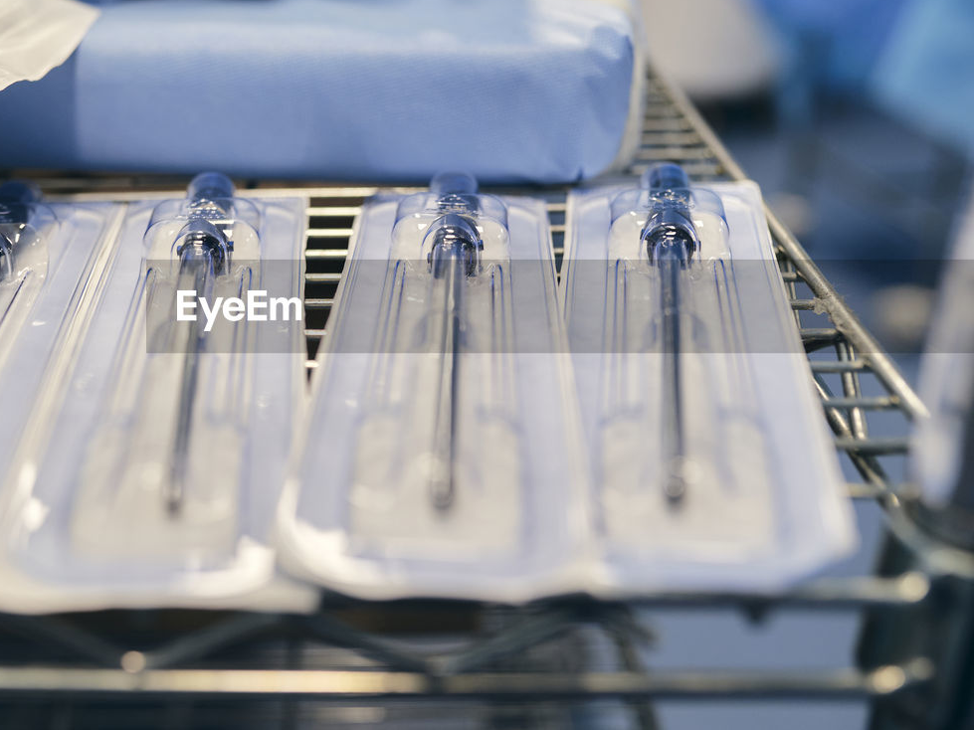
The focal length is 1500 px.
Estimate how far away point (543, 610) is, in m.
0.44
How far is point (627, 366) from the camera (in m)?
0.51
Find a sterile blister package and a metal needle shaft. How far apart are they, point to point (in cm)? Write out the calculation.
Sterile blister package: at (170, 422), depth ≈ 48.9 cm
Metal needle shaft: at (190, 350), depth ≈ 52.1 cm
Offset in the image plane ≈ 2.2 cm
Depth offset = 52.1 - 48.9 = 3.2 cm
Straight-line distance = √(offset in the image plane² + depth offset²) = √(2.2² + 3.2²) = 3.9 cm
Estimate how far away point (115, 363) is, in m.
0.52
